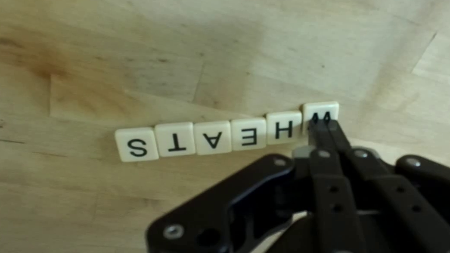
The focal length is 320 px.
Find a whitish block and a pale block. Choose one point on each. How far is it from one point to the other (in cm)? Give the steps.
Whitish block: pixel (137, 146), depth ~ 15.9 cm
Pale block: pixel (212, 132), depth ~ 16.2 cm
Difference in the image plane ~ 3.8 cm
Depth difference = 16.2 - 15.9 = 0.3 cm
Total distance = sqrt(difference in the image plane**2 + depth difference**2) = sqrt(3.8**2 + 0.3**2) = 3.8 cm
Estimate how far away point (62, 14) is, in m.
0.124
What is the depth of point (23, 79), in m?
0.135
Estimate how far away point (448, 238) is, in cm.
7.4
